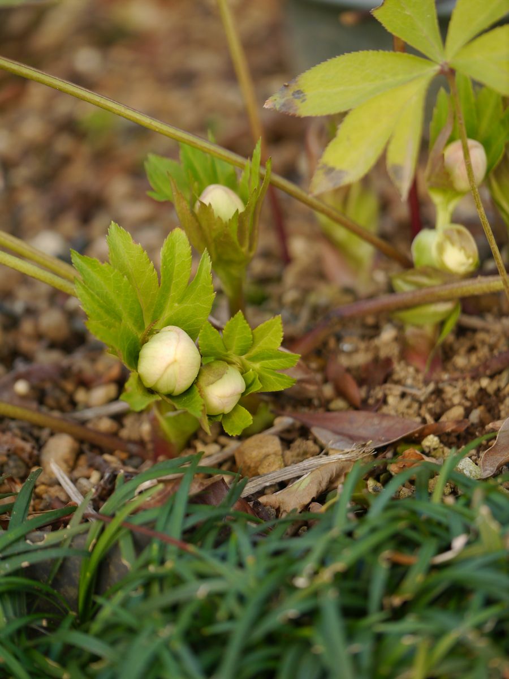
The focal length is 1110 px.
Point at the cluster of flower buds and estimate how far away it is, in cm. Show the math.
Position in the image: (184, 367)
Edge pixels: (142, 347), (240, 397)
Size in the image = sqrt((240 - 142)^2 + (397 - 347)^2) = 110 px
Physical size ≈ 3.0 cm
Depth = focal length * physical size / size in the image = 1110 * 3.0 / 110 = 30.3 cm
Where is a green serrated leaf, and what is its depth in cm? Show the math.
Position in the image: (348, 81)
Edge pixels: (265, 106), (434, 64)
Size in the image = sqrt((434 - 265)^2 + (106 - 64)^2) = 174 px
Physical size ≈ 5.1 cm
Depth = focal length * physical size / size in the image = 1110 * 5.1 / 174 = 32.5 cm
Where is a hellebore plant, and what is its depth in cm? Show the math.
Position in the image: (174, 334)
Edge pixels: (72, 252), (251, 417)
Size in the image = sqrt((251 - 72)^2 + (417 - 252)^2) = 243 px
Physical size ≈ 6.7 cm
Depth = focal length * physical size / size in the image = 1110 * 6.7 / 243 = 30.6 cm
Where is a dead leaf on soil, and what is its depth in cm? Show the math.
Position in the image: (370, 428)
Edge pixels: (287, 414), (464, 429)
Size in the image = sqrt((464 - 287)^2 + (429 - 414)^2) = 178 px
Physical size ≈ 5.4 cm
Depth = focal length * physical size / size in the image = 1110 * 5.4 / 178 = 33.7 cm
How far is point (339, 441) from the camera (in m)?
0.338
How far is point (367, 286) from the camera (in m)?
0.412
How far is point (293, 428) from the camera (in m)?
0.357
